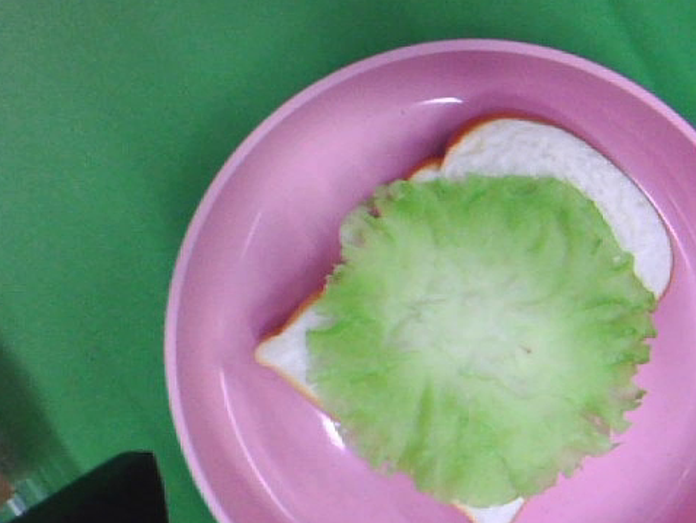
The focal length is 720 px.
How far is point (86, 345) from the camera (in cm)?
25.9
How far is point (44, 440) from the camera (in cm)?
26.0
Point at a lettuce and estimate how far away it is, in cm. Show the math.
Position in the image: (479, 334)
Edge pixels: (448, 502), (510, 177)
Size in pixels = √((510 - 448)² + (502 - 177)²) = 331 px
Actual size ≈ 11.3 cm
Distance = focal length × actual size / size in pixels = 720 × 11.3 / 331 = 24.6 cm
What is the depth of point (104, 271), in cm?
25.8
